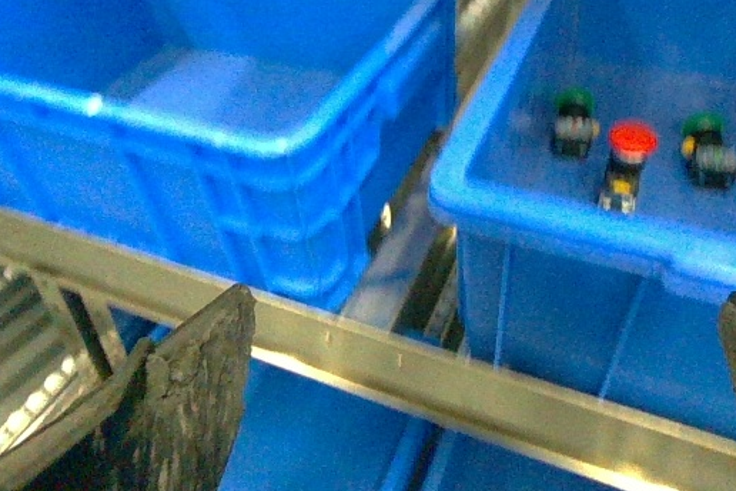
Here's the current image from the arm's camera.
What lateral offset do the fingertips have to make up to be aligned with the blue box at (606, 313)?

The side-to-side move that centers the gripper on the blue box at (606, 313) is 84 mm right.

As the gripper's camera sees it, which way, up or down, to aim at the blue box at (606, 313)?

To face the blue box at (606, 313) head-on, the arm should shift in its camera frame down.

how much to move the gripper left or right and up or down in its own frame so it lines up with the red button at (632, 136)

The alignment correction needed for the red button at (632, 136) in the gripper's own frame is 166 mm right and 144 mm down.

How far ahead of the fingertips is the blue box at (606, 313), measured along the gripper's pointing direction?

Looking down the gripper's axis, the fingertips are behind the blue box at (606, 313) by 146 mm.

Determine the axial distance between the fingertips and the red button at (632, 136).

The gripper's remaining advance to be level with the red button at (632, 136) is 365 mm.

